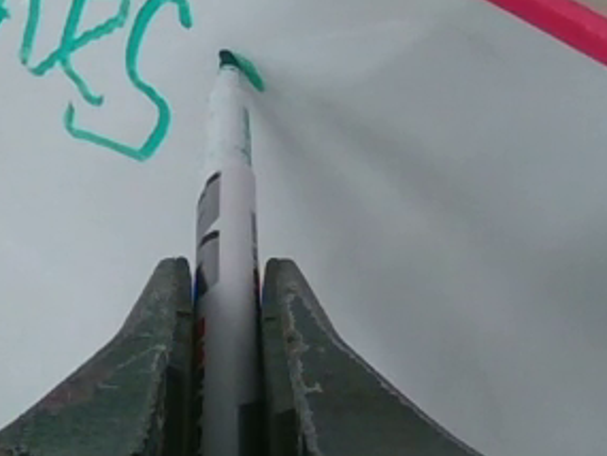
What is the true 3D distance from pixel (531, 82) to the marker at (224, 167), in centimeters? Leave out the unit. Answer: 5.5
Say which is nearer to the lens: the marker at (224, 167) or pixel (81, 418). Answer: pixel (81, 418)
Is pixel (422, 214) at a shallower depth than pixel (531, 82)? Answer: No
What distance is there between pixel (143, 118) and pixel (209, 99), in centimeters? Leave out the unit. Answer: 2.7
What's the depth to pixel (490, 327), in centimeters? Leave out the unit. Answer: 20.0
Report the point-to-point distance between pixel (490, 327) and pixel (422, 214). In centimeters, please. Leave out the unit. Answer: 3.0
Please report the distance between the lens and pixel (422, 126). In centimeters, please. Leave out the unit. Answer: 17.5
what is distance of pixel (143, 118) to the camera
In centimeters, please. Leave out the unit. Answer: 20.9
